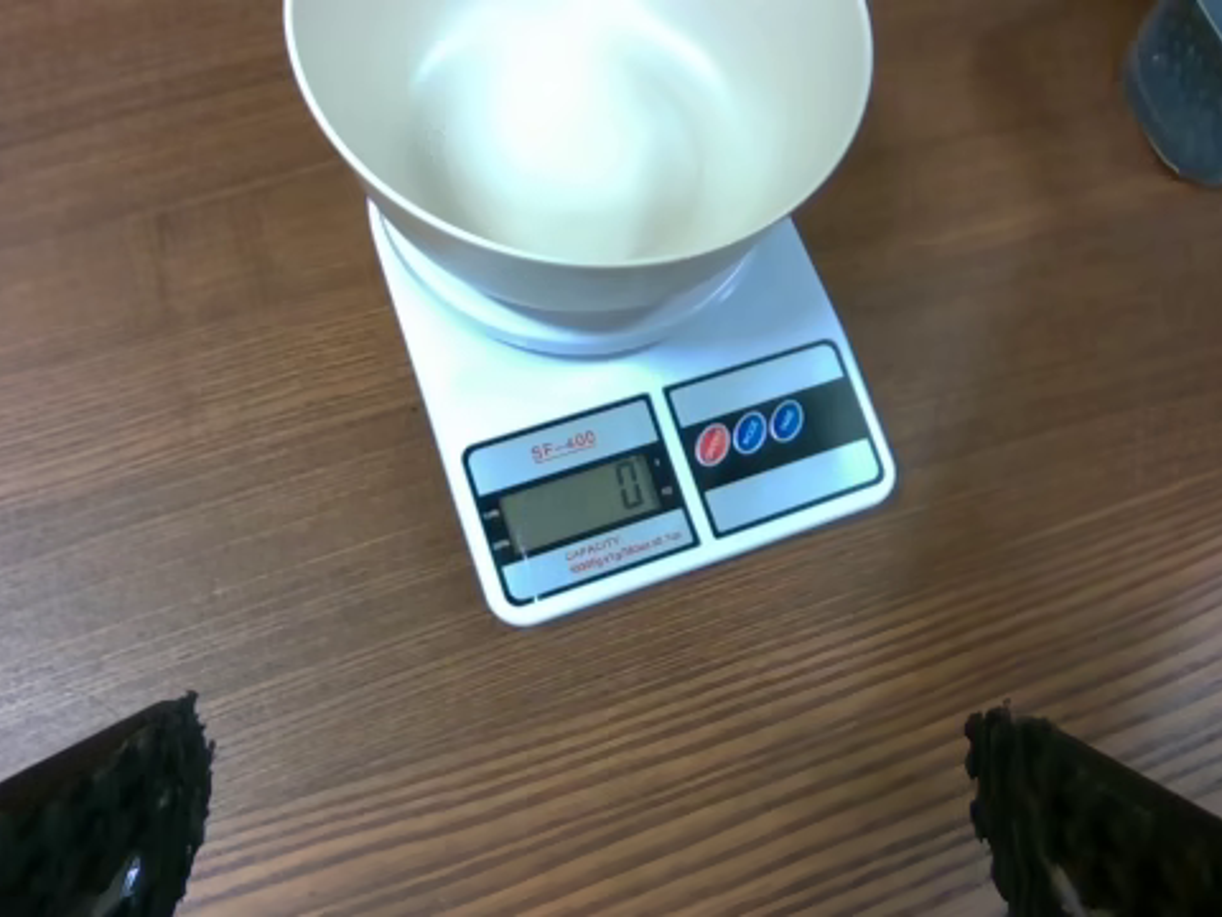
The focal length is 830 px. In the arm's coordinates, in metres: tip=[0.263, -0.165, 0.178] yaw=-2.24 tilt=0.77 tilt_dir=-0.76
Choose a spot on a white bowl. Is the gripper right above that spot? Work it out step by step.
White bowl: at (584, 141)
Spot straight below the gripper: (556, 736)
Offset right in the picture ~ 0.003 m
Offset up in the picture ~ 0.201 m
Picture right, in the arm's axes = (cos(yaw), sin(yaw)) = (cos(-2.24), sin(-2.24)) = (-0.620, -0.784)
Picture up, in the arm's axes = (-sin(yaw), cos(yaw)) = (0.784, -0.620)
Move = offset right * picture right + offset up * picture up = 0.003 * (-0.620, -0.784) + 0.201 * (0.784, -0.620) = (0.156, -0.127) m
Goal = tip + move = (0.263, -0.165) + (0.156, -0.127) = (0.419, -0.292) m
Distance to move = sqrt(0.156**2 + (-0.127)**2) = 0.201 m
Lined up (within 0.02 m)? 0.201 >= 0.02, so no
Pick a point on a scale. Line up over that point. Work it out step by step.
Scale: at (663, 436)
Spot straight below the gripper: (556, 736)
Offset right in the picture ~ 0.034 m
Offset up in the picture ~ 0.099 m
Picture right, in the arm's axes = (cos(yaw), sin(yaw)) = (cos(-2.24), sin(-2.24)) = (-0.620, -0.784)
Picture up, in the arm's axes = (-sin(yaw), cos(yaw)) = (0.784, -0.620)
Move = offset right * picture right + offset up * picture up = 0.034 * (-0.620, -0.784) + 0.099 * (0.784, -0.620) = (0.057, -0.088) m
Goal = tip + move = (0.263, -0.165) + (0.057, -0.088) = (0.320, -0.253) m
Distance to move = sqrt(0.057**2 + (-0.088)**2) = 0.105 m
Lined up already (within 0.02 m)? 0.105 >= 0.02, so no
